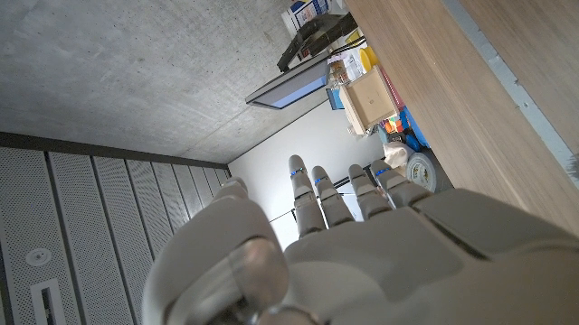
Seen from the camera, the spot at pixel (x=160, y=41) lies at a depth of 37.4 in.
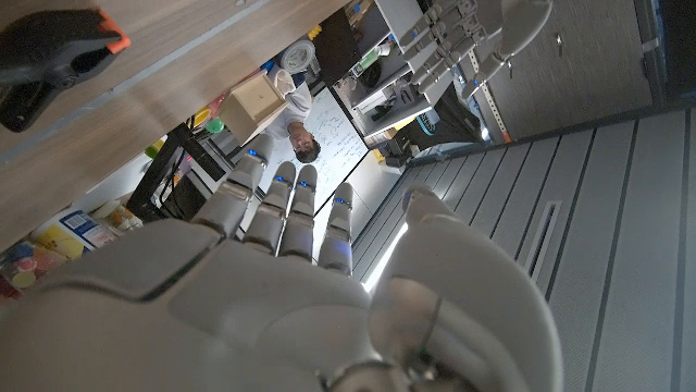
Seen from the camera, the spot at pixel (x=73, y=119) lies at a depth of 10.4 in.
